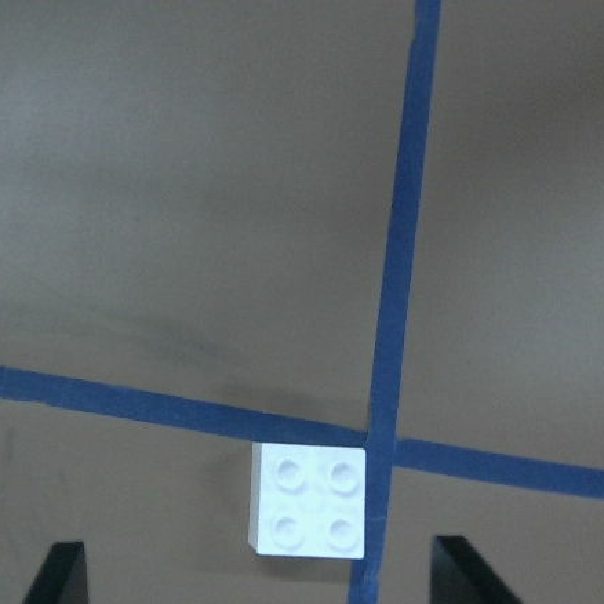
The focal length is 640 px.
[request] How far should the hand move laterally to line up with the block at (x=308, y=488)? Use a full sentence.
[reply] The TCP must translate sideways to align with the block at (x=308, y=488), by 0.7 in to the right.
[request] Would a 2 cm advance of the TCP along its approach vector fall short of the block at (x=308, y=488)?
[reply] yes
